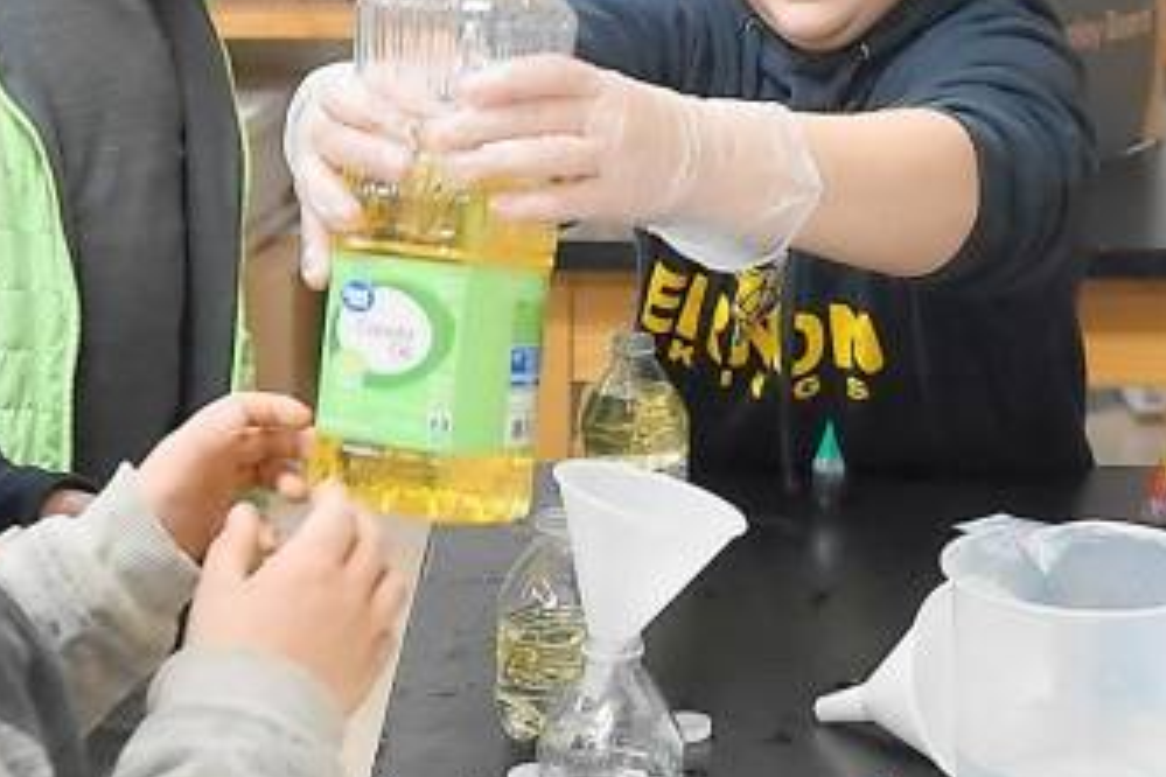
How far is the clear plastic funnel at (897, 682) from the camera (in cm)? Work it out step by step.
Opposite edges: (948, 583), (948, 776)
True size ≈ 11.2 cm
Size in pixels = 776 - 583 = 193 px
Focal length ≈ 2170 px
Distance = focal length × true size / size in pixels = 2170 × 11.2 / 193 = 125.9 cm
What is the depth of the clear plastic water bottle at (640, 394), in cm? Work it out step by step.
Opposite edges: (635, 328), (635, 464)
True size ≈ 9.8 cm
Size in pixels = 464 - 328 = 136 px
Distance = focal length × true size / size in pixels = 2170 × 9.8 / 136 = 156.4 cm
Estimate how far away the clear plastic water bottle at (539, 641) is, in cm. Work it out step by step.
Opposite edges: (540, 508), (539, 737)
True size ≈ 14.4 cm
Size in pixels = √((540 - 539)² + (737 - 508)²) = 229 px
Distance = focal length × true size / size in pixels = 2170 × 14.4 / 229 = 136.5 cm
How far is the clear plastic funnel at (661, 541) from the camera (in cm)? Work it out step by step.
Opposite edges: (566, 528), (746, 528)
True size ≈ 9.6 cm
Size in pixels = 746 - 566 = 180 px
Distance = focal length × true size / size in pixels = 2170 × 9.6 / 180 = 115.7 cm
